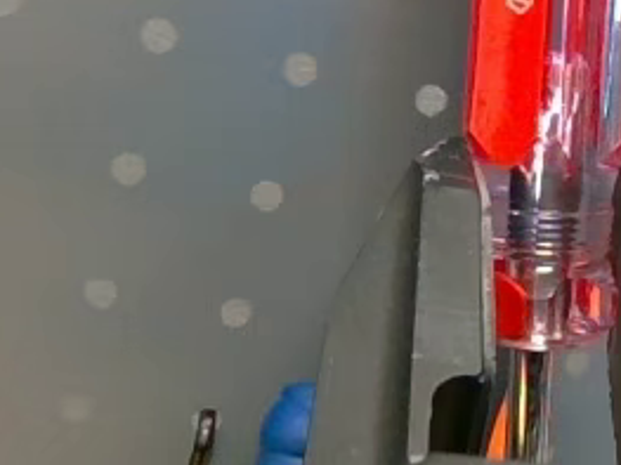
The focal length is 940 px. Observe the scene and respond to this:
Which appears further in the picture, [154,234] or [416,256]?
[154,234]

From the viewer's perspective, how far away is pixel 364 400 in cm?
7.9

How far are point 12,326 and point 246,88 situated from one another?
0.058 meters

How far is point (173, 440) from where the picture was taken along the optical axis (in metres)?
0.185

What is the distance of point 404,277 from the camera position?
9.2 centimetres

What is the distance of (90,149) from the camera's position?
161 millimetres

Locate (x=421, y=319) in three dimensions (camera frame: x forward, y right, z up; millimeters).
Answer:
(84, 10, -8)

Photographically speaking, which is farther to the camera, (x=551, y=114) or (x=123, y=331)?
(x=123, y=331)

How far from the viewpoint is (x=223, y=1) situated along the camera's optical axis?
0.152 meters

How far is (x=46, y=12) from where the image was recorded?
0.498 ft

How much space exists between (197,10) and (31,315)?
0.061 m

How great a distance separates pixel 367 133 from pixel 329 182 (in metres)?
0.011

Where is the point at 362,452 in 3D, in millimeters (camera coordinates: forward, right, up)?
(73, 4, -17)

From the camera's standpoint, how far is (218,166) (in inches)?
6.44

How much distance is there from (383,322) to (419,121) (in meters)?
0.081

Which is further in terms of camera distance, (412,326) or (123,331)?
(123,331)

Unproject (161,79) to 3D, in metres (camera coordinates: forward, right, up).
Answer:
(0.157, -0.024, 0.025)

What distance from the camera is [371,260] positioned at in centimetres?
9.7

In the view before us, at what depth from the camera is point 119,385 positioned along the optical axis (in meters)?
0.179

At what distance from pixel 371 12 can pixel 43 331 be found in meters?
0.079
